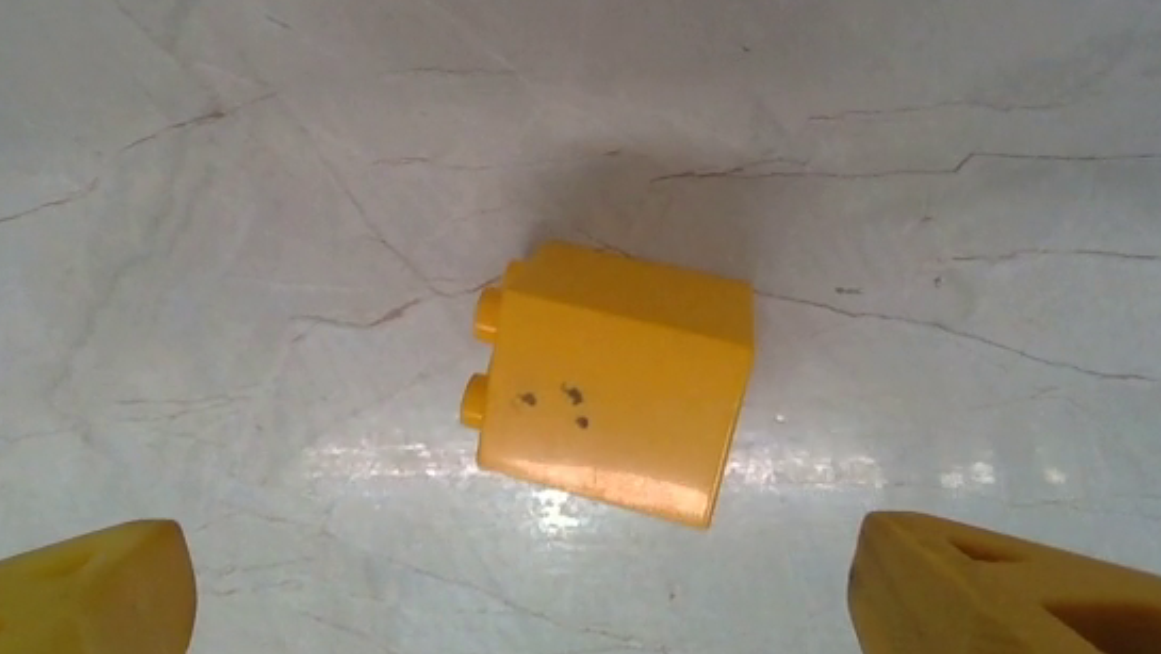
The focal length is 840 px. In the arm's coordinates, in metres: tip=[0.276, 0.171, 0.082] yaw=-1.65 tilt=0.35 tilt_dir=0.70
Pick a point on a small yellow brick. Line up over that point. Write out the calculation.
Small yellow brick: at (618, 380)
Spot straight below the gripper: (580, 422)
Offset right in the image ≈ 0.006 m
Offset up in the image ≈ 0.008 m
Image right, in the arm's axes = (cos(yaw), sin(yaw)) = (cos(-1.65), sin(-1.65)) = (-0.079, -0.997)
Image up, in the arm's axes = (-sin(yaw), cos(yaw)) = (0.997, -0.079)
Move = offset right * image right + offset up * image up = 0.006 * (-0.079, -0.997) + 0.008 * (0.997, -0.079) = (0.008, -0.007) m
New position = tip + move = (0.276, 0.171) + (0.008, -0.007) = (0.284, 0.164) m
Distance to move = sqrt(0.008^2 + (-0.007)^2) = 0.011 m
Lined up already (within 0.02 m)? 0.011 < 0.02, so yes
